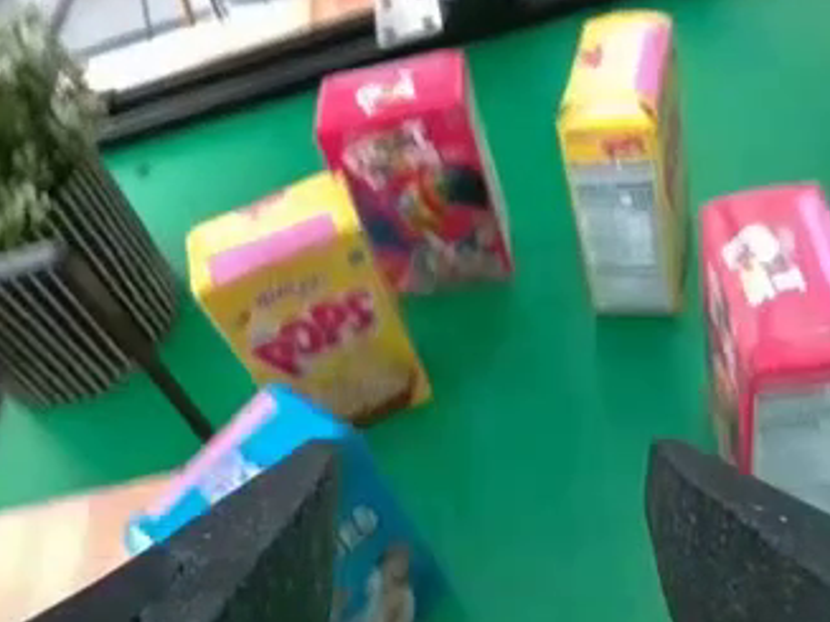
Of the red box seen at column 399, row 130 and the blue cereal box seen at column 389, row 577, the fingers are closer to the blue cereal box.
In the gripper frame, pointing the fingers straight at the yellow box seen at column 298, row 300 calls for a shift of 6cm to the left and 5cm down.
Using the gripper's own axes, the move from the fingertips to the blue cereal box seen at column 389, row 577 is 2cm to the left, 14cm down and 16cm forward.
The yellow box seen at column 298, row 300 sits 25cm from the gripper's fingertips.
